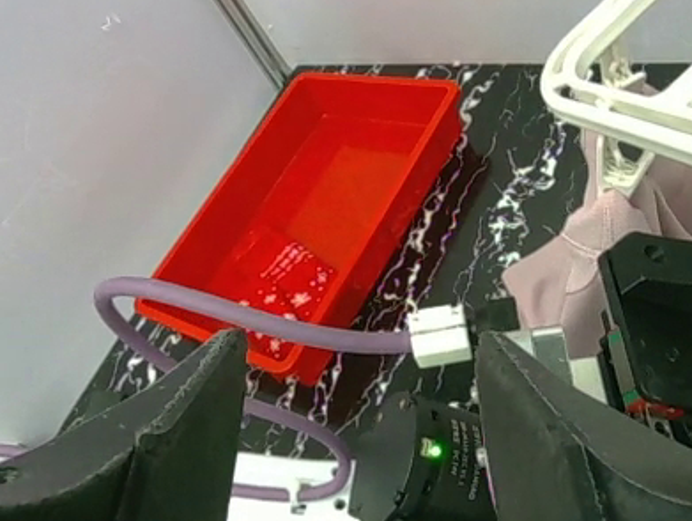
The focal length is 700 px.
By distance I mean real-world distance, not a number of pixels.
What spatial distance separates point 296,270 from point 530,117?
0.36 m

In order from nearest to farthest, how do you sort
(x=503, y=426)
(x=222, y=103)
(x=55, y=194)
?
1. (x=503, y=426)
2. (x=55, y=194)
3. (x=222, y=103)

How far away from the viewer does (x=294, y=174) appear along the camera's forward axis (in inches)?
40.95

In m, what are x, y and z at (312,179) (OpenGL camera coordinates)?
(-0.048, 0.117, -1.014)

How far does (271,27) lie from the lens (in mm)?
1155

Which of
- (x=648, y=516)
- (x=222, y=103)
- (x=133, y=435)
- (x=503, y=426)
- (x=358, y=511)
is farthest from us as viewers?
(x=222, y=103)

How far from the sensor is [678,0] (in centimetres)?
77.0

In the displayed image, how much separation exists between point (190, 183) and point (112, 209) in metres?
0.15

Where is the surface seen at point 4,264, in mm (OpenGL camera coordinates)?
(-447, -6, -916)

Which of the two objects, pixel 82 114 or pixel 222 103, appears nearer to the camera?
pixel 82 114

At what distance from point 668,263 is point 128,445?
0.675ft

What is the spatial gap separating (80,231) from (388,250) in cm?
45.3

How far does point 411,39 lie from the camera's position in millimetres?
1029

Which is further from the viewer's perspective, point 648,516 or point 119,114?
point 119,114

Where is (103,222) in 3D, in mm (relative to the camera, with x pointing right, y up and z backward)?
(-352, 55, -1016)

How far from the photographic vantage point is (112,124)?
1.00 metres

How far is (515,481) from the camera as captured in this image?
10.9 cm

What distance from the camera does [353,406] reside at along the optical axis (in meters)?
0.77

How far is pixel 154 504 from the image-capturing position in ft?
0.28

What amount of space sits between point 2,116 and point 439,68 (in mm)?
604

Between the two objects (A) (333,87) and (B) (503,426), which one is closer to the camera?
(B) (503,426)

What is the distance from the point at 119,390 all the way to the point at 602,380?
81.7cm

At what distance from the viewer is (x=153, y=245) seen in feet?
3.58
